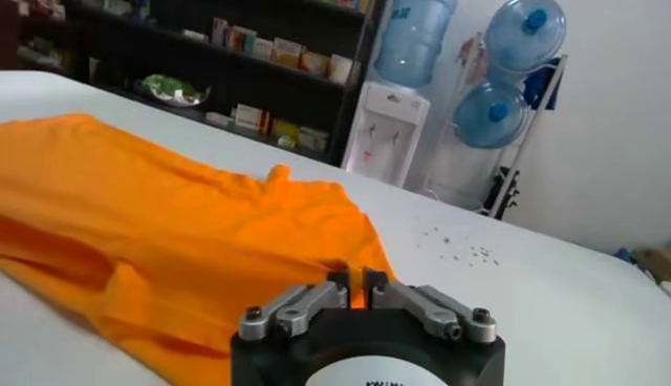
[request] Of the shirt at (157, 241) and point (259, 136), is the latter farther from the camera?
[reply] Yes.
[request] How much greater is the camera distance to point (105, 60) than to point (373, 140)? (in m)
[reply] Around 0.48m.
[request] How much farther from the viewer is point (494, 94) than point (46, 73)? (in m)
[reply] Around 0.70m.
[request] What's the camera depth reading for point (635, 97)? (in m)
[reply] Around 1.57m.
[request] Let me know the depth of point (547, 30). (in m)
[reply] Around 1.19m.
